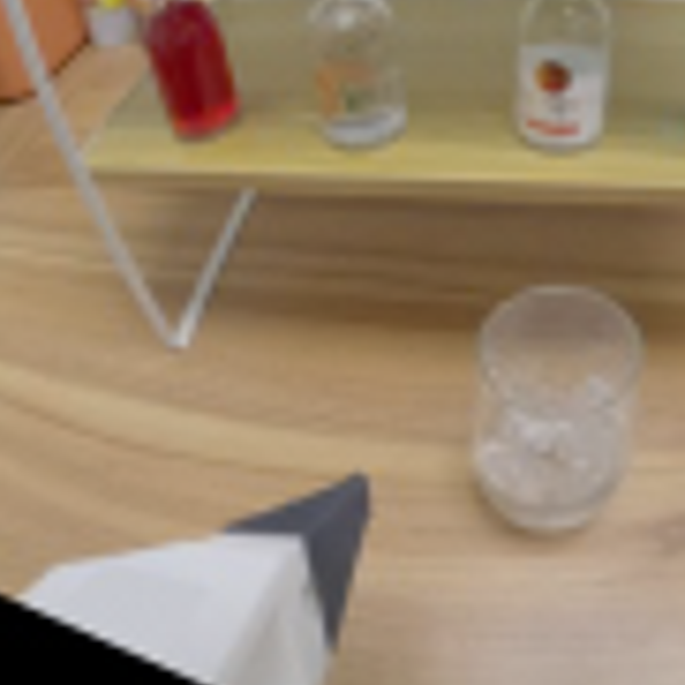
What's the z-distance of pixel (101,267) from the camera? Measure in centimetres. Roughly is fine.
Maybe 51 centimetres.

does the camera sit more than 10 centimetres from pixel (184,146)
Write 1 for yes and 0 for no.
1

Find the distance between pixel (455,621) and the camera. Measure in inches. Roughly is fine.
Its depth is about 12 inches.

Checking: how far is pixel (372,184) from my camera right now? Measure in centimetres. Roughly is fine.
That's 28 centimetres.

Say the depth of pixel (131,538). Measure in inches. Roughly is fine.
The depth is 14 inches.

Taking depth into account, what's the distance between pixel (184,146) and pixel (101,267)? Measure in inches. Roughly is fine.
9 inches or so.

